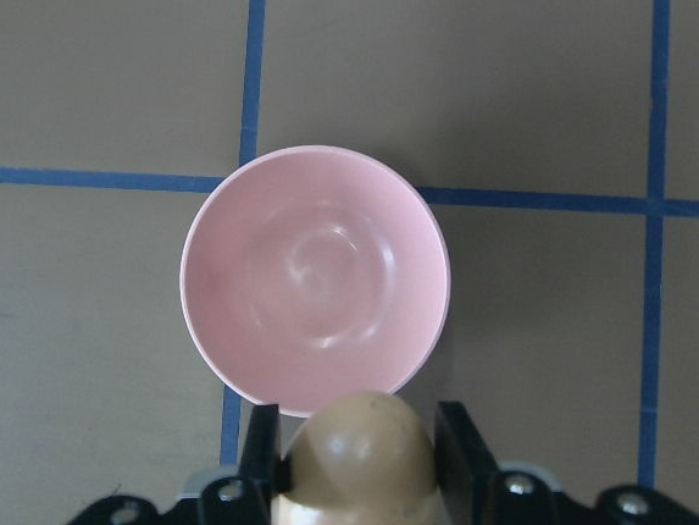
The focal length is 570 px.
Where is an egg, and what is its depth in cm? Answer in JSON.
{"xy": [360, 458], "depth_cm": 14.2}
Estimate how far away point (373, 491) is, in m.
0.140
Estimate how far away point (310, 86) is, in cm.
34.0
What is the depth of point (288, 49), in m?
0.341
